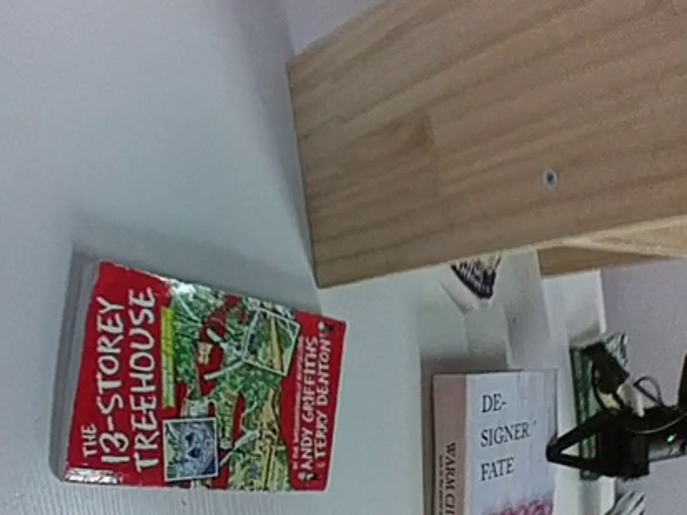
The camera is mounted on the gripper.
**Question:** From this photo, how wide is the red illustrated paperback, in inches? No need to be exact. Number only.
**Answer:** 5

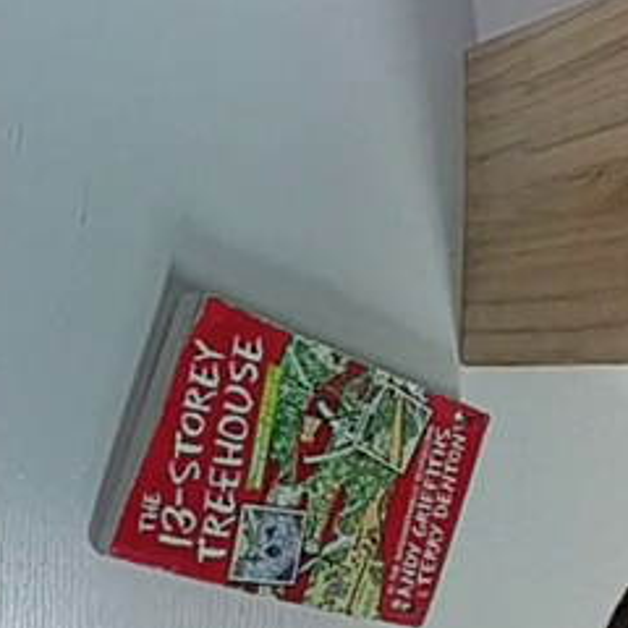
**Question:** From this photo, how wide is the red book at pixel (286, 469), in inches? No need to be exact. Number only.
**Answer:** 5

